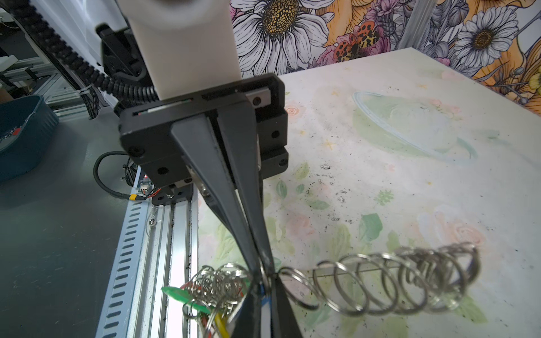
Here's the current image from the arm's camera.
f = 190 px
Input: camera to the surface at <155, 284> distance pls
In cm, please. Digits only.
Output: 27.0
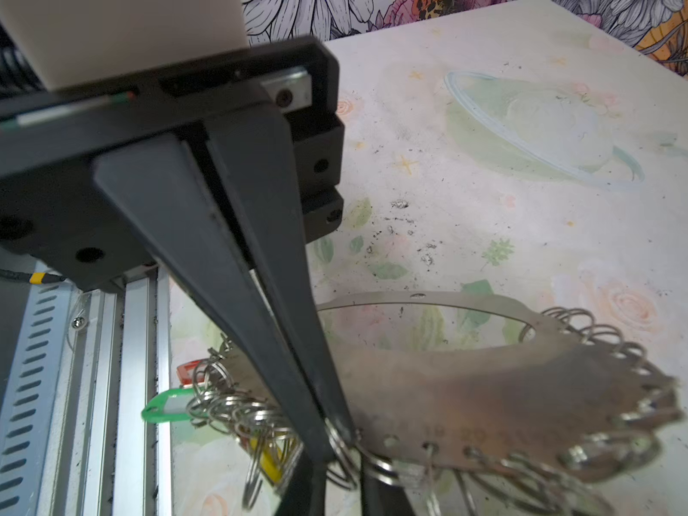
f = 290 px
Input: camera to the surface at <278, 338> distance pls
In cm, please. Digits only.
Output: 6.5
